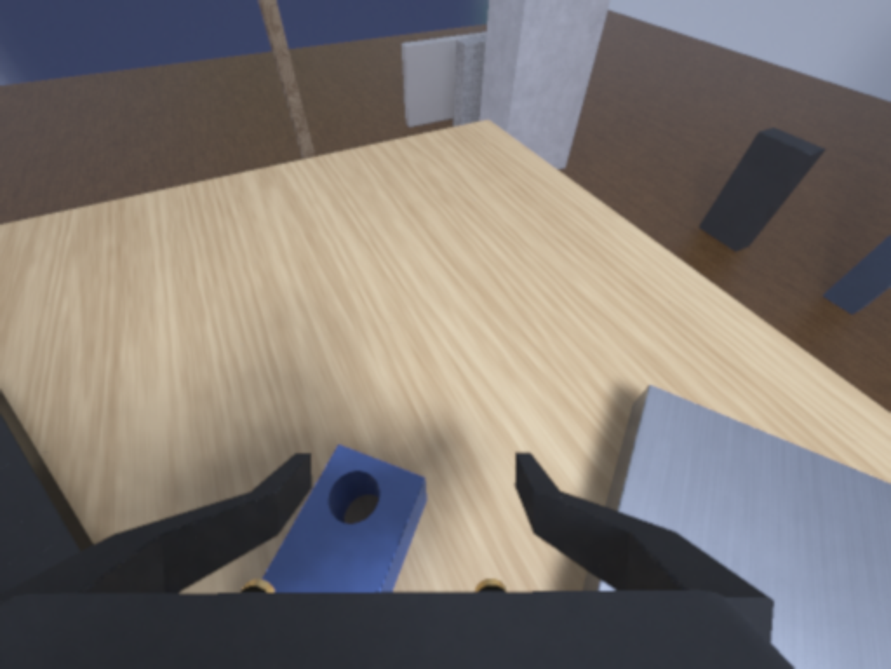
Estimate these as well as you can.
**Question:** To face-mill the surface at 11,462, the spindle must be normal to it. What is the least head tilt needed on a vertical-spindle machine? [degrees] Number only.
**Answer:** 0

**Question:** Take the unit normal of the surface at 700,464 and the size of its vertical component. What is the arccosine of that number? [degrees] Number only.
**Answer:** 0

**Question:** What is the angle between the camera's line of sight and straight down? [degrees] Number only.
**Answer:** 39

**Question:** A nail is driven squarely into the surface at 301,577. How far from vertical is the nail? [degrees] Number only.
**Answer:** 0

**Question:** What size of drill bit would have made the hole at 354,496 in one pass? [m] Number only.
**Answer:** 0.02

